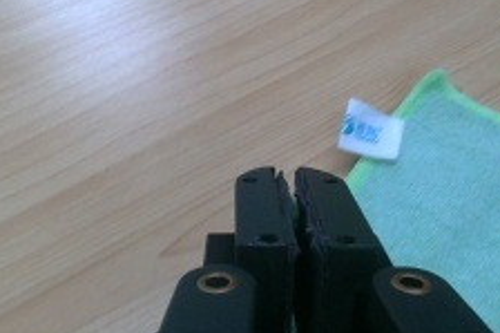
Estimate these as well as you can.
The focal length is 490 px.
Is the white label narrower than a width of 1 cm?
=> No
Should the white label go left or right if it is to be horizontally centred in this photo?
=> left
